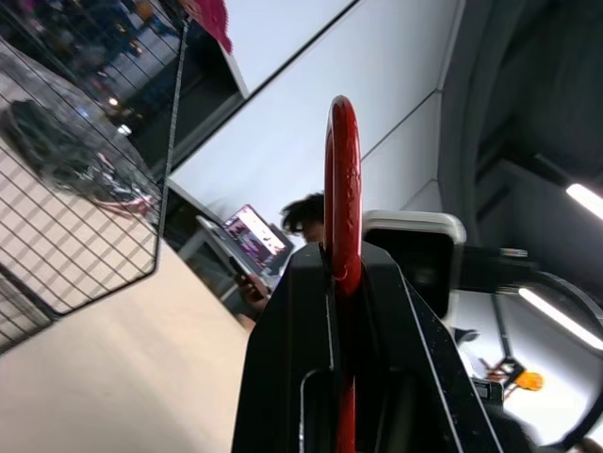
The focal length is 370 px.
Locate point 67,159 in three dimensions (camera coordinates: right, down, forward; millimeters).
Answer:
(-271, -77, 424)

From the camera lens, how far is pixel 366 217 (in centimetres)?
16.7

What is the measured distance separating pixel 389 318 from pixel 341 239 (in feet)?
0.06

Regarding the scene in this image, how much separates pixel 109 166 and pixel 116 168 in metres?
0.02

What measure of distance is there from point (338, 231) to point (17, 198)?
1.220 ft

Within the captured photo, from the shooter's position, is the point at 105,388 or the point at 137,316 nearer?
the point at 105,388

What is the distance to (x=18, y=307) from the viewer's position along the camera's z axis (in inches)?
8.93

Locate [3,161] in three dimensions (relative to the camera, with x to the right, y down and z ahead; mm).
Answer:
(-301, -65, 369)

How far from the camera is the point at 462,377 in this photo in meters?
0.06

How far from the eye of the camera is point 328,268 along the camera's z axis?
3.00 inches

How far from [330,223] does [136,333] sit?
30.5 centimetres

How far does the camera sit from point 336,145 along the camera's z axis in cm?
7.3

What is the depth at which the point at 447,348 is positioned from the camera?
62mm

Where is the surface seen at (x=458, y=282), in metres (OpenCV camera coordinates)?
(0.065, 0.023, 0.155)

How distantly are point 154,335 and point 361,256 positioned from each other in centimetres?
32.4

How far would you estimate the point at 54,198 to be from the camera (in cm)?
39.8

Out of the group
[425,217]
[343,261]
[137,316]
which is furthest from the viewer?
[137,316]

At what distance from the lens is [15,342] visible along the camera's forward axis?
205 millimetres

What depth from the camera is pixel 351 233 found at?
0.241 ft

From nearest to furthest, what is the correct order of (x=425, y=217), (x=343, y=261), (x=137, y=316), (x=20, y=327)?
1. (x=343, y=261)
2. (x=425, y=217)
3. (x=20, y=327)
4. (x=137, y=316)

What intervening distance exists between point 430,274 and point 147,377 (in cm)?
23.7

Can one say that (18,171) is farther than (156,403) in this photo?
Yes
